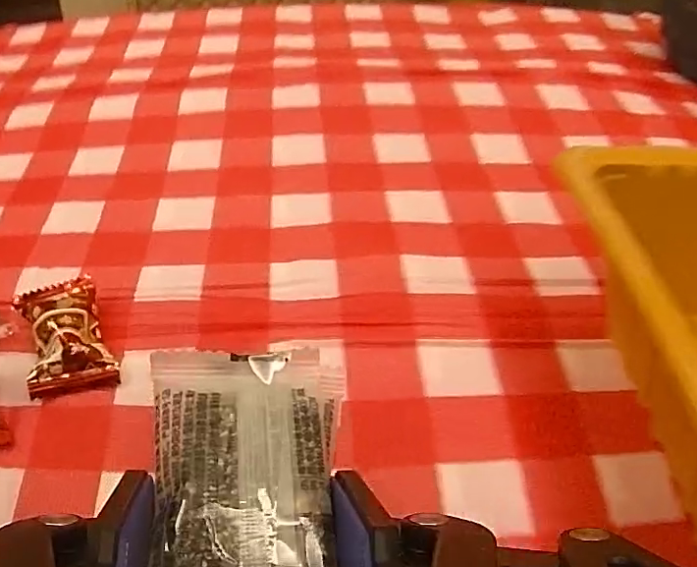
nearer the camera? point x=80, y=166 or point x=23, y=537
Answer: point x=23, y=537
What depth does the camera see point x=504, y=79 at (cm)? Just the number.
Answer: 45.3
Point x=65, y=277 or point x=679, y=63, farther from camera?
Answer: point x=679, y=63
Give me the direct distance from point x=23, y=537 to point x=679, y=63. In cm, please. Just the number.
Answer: 53.0
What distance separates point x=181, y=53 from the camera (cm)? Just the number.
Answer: 49.4
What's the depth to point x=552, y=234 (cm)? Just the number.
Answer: 33.1
